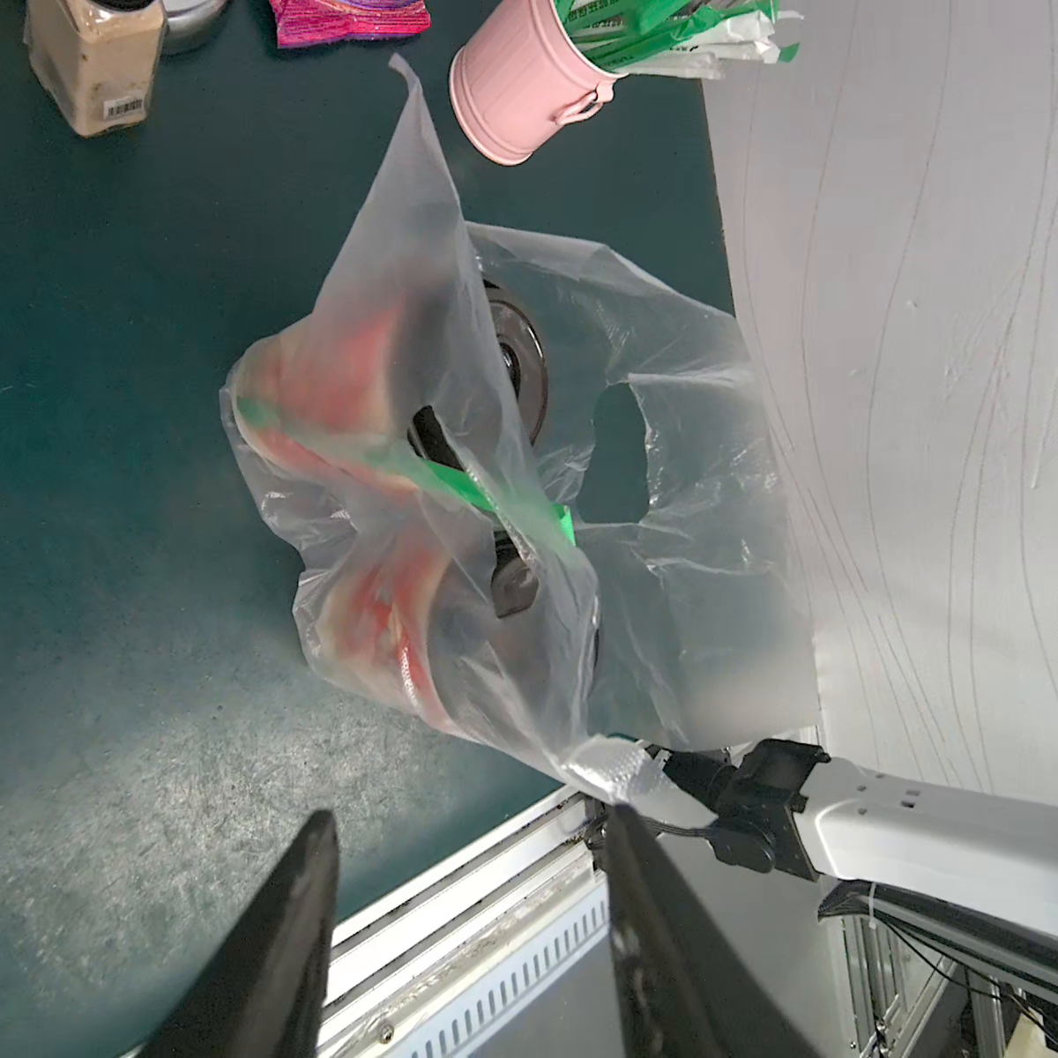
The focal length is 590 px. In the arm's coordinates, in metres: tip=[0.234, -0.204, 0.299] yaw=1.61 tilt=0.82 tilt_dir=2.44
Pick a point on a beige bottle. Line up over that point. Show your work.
Beige bottle: at (94, 41)
Where the gripper would land: (165, 660)
Gap right in the picture ≈ -0.051 m
Gap up in the picture ≈ 0.260 m
Picture right, in the arm's axes = (cos(yaw), sin(yaw)) = (cos(1.61), sin(1.61)) = (-0.039, 0.999)
Picture up, in the arm's axes = (-sin(yaw), cos(yaw)) = (-0.999, -0.039)
Move = gap right × picture right + gap up × picture up = -0.051 × (-0.039, 0.999) + 0.260 × (-0.999, -0.039) = (-0.258, -0.061) m
Target = tip + move = (0.234, -0.204) + (-0.258, -0.061) = (-0.024, -0.265) m
Length of the move = √((-0.258)² + (-0.061)²) = 0.265 m
Lined up before moving (within 0.02 m)? 0.265 ≥ 0.02, so no
